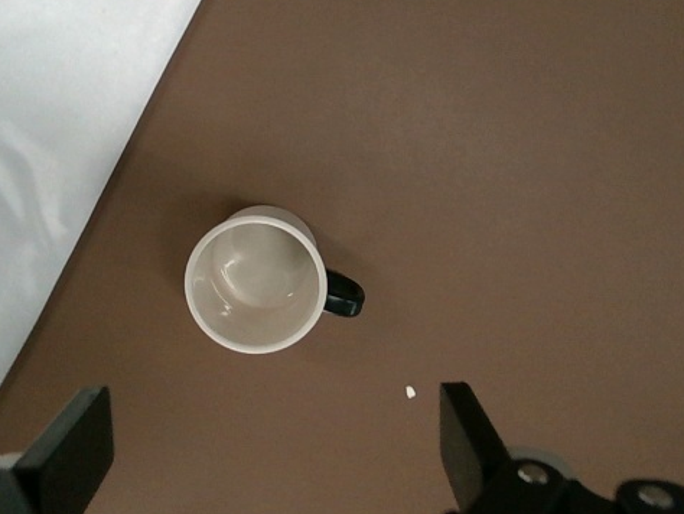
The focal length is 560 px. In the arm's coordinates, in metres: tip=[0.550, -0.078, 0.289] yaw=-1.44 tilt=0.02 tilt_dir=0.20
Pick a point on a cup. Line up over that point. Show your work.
Cup: at (260, 286)
Spot straight below the gripper: (297, 228)
Gap right in the image ≈ -0.030 m
Gap up in the image ≈ -0.046 m
Image right, in the arm's axes = (cos(yaw), sin(yaw)) = (cos(-1.44), sin(-1.44)) = (0.130, -0.991)
Image up, in the arm's axes = (-sin(yaw), cos(yaw)) = (0.991, 0.130)
Move = gap right * image right + gap up * image up = -0.030 * (0.130, -0.991) + (-0.046) * (0.991, 0.130) = (-0.049, 0.024) m
Target = tip + move = (0.550, -0.078) + (-0.049, 0.024) = (0.501, -0.054) m
Length of the move = sqrt((-0.049)^2 + 0.024^2) = 0.055 m
Lined up already (within 0.02 m)? 0.055 >= 0.02, so no
